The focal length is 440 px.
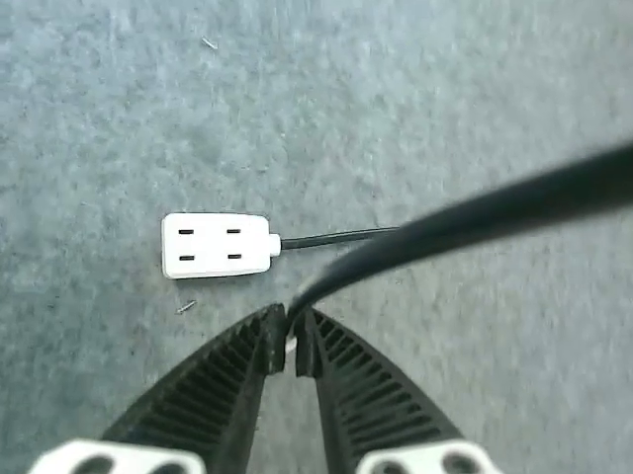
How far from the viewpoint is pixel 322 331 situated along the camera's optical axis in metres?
0.121

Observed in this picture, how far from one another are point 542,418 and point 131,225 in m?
0.289

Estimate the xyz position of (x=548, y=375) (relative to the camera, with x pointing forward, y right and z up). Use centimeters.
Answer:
(31.3, 15.5, -9.7)

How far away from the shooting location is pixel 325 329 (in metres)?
0.122

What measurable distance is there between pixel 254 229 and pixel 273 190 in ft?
0.115

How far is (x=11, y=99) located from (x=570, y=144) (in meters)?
0.368

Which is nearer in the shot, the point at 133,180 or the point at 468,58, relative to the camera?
the point at 133,180

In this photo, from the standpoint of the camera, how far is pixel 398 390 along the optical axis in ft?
0.310

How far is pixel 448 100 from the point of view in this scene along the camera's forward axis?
1.006ft

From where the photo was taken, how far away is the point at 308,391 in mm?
239

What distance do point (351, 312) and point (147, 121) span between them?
0.486 ft

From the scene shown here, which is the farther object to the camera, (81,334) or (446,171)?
(446,171)

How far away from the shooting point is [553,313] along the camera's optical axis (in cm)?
32.3

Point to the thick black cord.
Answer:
(474, 212)

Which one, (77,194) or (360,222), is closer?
(77,194)

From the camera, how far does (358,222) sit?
265mm

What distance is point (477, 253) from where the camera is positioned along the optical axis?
0.301 m

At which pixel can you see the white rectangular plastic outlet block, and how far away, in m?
(215, 245), 0.210 m

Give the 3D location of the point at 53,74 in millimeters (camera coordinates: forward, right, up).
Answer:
(208, -127, 76)
